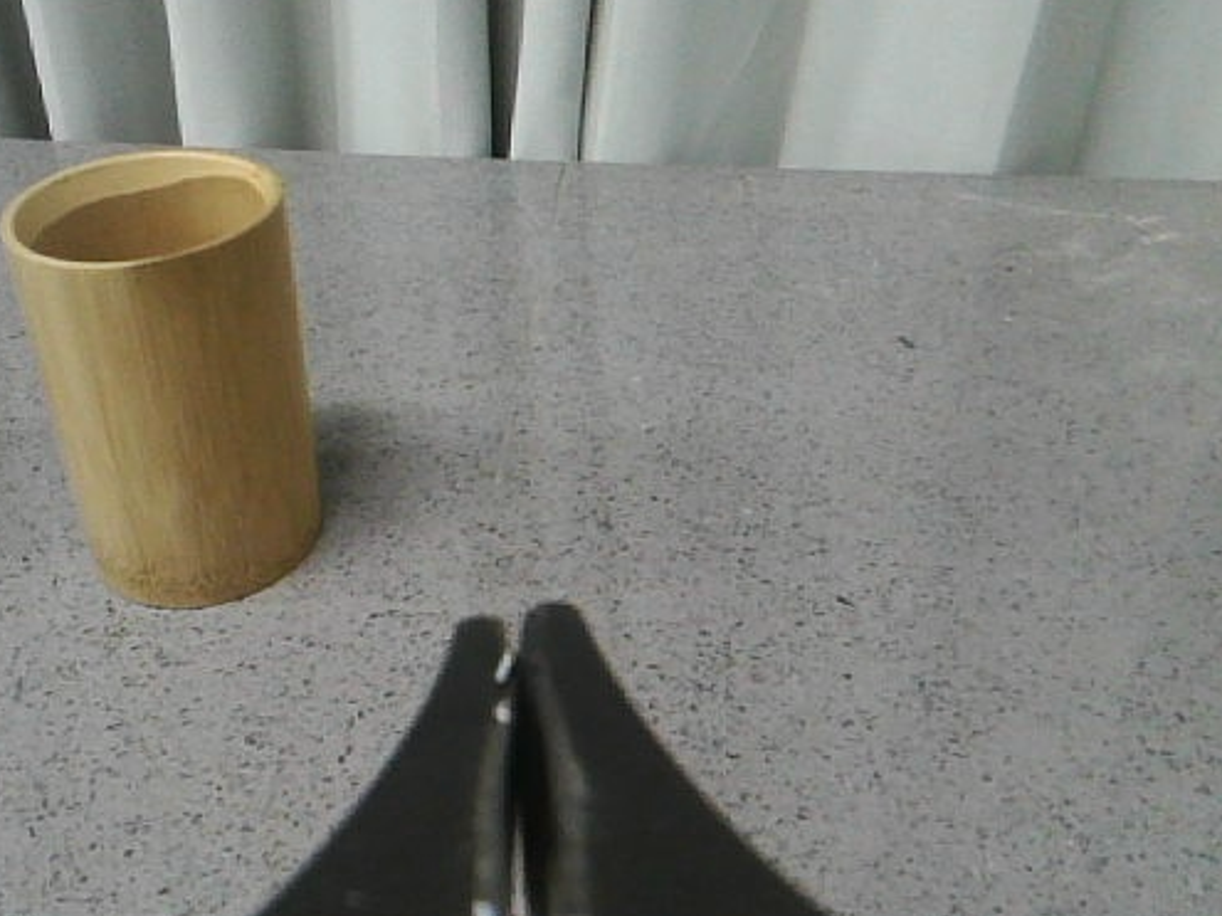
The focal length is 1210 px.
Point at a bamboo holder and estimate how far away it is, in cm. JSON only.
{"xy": [213, 356], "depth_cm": 35.3}
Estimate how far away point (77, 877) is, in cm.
31.8
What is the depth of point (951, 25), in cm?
65.5
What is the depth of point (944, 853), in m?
0.321
